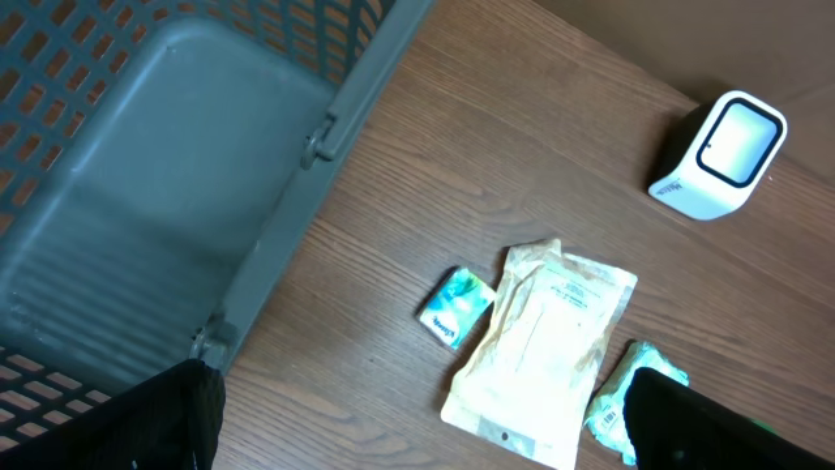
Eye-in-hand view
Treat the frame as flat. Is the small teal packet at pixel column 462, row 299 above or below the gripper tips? above
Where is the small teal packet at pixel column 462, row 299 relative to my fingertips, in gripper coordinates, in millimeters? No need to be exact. right: 45 / down: 180 / forward: 295
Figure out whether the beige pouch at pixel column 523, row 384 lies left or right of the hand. right
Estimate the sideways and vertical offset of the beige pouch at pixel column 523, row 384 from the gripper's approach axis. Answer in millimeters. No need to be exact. right: 108 / down: 257
